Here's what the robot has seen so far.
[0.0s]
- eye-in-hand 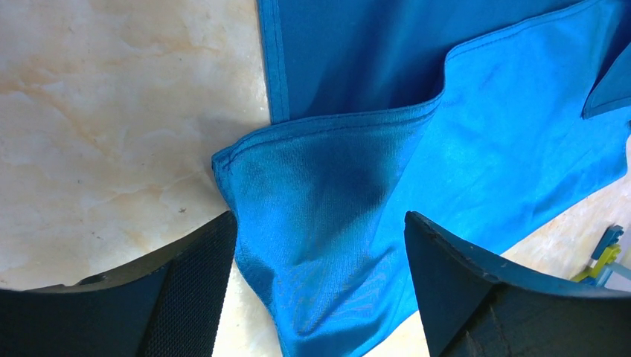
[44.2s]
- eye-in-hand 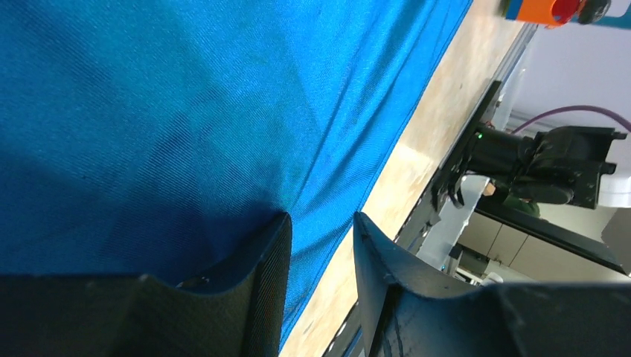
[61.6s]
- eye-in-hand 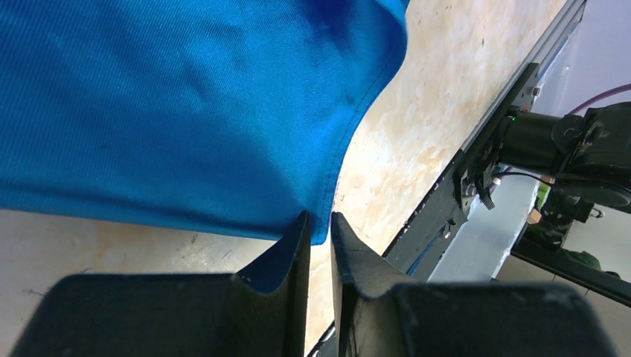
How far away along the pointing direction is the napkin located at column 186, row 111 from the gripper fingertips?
Approximately 5 mm
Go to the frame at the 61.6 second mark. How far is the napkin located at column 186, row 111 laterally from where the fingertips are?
45 mm to the left
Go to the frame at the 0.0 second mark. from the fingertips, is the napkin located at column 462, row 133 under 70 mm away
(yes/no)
No
